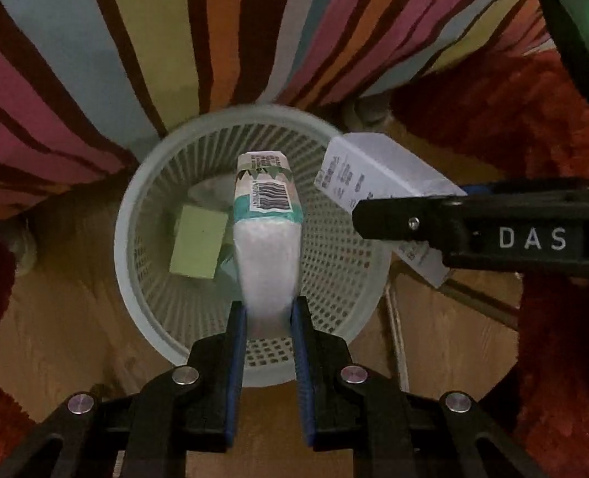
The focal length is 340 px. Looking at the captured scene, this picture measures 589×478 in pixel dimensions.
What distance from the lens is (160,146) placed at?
0.241 m

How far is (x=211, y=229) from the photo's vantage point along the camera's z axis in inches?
15.37

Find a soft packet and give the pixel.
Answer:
[267, 236]

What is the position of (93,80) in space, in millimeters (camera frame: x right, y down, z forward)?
(-95, -77, 129)

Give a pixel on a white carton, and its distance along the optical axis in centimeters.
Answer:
(371, 175), 14.4 centimeters

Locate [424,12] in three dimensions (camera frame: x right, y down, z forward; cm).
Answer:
(9.3, -15.4, 18.4)

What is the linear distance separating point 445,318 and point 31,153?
748 mm

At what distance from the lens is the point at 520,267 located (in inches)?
2.94

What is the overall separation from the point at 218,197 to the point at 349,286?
21.0 cm

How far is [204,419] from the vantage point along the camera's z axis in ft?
0.215

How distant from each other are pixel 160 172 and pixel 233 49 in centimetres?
13.3

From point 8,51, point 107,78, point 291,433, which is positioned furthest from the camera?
point 291,433

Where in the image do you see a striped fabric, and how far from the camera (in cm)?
(48, 37), 8.7 cm

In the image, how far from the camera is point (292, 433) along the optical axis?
571mm

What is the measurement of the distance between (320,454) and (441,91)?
0.671 metres

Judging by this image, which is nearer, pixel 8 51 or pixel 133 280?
pixel 8 51

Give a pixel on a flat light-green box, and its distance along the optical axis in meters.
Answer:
[195, 242], 0.387 meters

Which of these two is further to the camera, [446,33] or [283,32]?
[446,33]

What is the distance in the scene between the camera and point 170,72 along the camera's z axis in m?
0.158

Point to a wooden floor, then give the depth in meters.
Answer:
(64, 269), 0.426 meters

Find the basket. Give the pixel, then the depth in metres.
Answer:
(136, 225), 0.253 metres

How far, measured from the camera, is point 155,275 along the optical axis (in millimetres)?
319

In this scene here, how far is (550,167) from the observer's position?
19.8 cm
